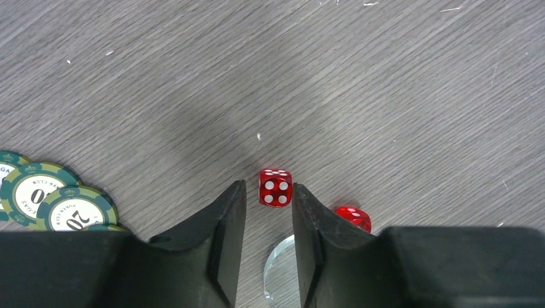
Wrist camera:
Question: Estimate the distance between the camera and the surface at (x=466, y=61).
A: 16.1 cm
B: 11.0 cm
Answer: A

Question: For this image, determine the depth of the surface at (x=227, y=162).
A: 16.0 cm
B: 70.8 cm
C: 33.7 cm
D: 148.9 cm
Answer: A

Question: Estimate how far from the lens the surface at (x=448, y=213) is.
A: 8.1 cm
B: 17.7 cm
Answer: B

